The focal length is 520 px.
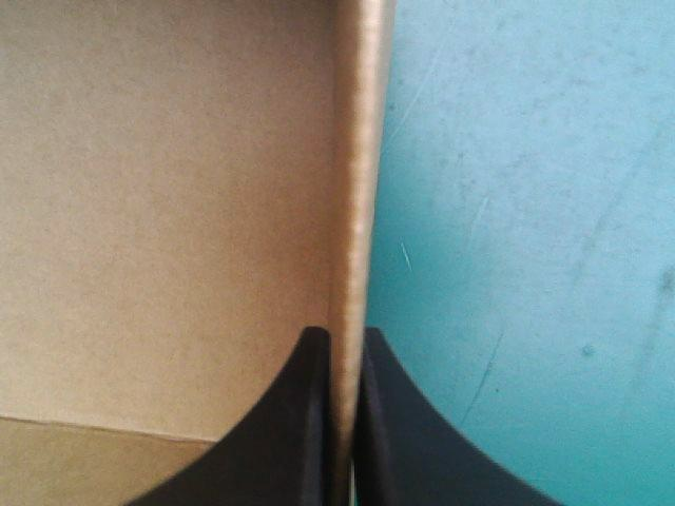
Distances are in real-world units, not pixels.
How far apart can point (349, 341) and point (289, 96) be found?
113mm

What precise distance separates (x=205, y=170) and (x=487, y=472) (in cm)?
15.0

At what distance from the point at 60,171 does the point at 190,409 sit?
10.4 cm

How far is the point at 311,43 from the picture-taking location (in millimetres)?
185

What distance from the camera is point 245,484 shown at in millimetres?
63

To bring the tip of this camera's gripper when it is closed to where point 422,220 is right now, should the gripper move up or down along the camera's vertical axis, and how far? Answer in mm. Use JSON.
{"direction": "up", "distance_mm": 35}

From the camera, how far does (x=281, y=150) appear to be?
7.40 inches

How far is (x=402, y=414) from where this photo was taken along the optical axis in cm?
8.3

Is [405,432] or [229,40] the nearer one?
[405,432]

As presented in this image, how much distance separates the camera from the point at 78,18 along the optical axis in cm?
18.8

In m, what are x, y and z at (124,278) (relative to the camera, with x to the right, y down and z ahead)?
(-0.080, 0.019, 0.200)

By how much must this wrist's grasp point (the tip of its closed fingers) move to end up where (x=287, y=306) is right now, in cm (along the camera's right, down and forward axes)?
(-2.0, -0.3, 7.5)

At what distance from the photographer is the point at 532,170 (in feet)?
0.626

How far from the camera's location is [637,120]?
186 mm

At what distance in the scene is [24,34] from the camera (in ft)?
0.621

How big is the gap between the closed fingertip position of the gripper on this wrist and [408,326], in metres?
0.084

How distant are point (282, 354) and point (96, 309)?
74mm

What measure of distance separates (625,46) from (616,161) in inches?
1.56

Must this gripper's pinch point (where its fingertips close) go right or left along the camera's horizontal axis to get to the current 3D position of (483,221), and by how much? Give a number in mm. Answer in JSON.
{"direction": "right", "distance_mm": 54}

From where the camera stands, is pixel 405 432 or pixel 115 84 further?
pixel 115 84

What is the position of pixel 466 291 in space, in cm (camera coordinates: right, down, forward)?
(5.0, 2.4, 19.8)

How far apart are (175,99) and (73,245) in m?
0.068

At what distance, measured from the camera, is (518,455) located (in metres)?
0.204

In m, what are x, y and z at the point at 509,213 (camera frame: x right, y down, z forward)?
(0.064, -0.006, 0.193)
